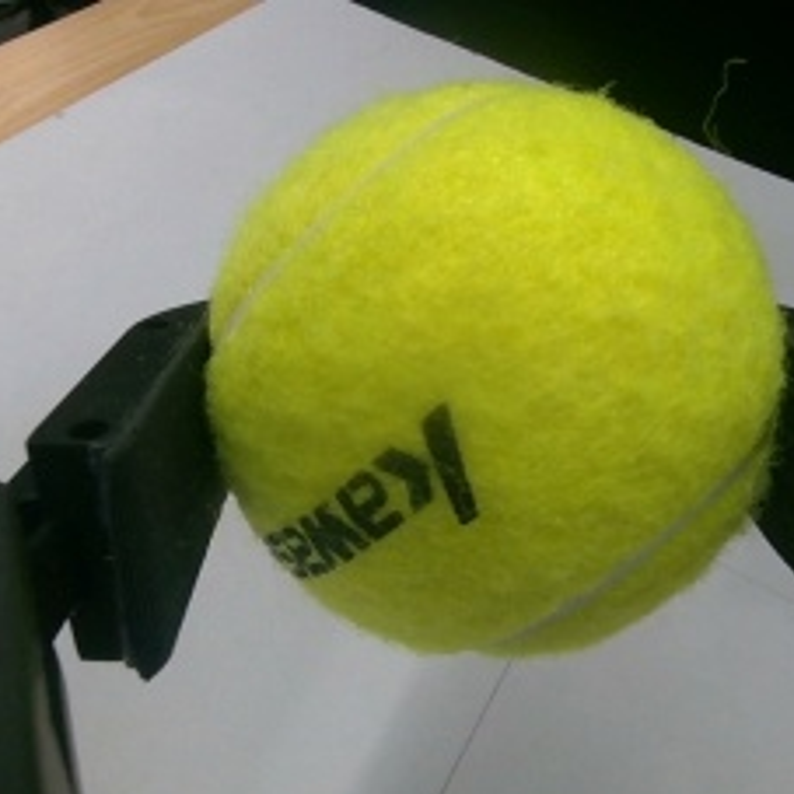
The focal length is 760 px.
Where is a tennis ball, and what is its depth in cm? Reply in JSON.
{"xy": [494, 362], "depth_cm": 7.5}
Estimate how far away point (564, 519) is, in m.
0.080
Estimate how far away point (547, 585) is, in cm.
8.4
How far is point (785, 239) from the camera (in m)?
0.372
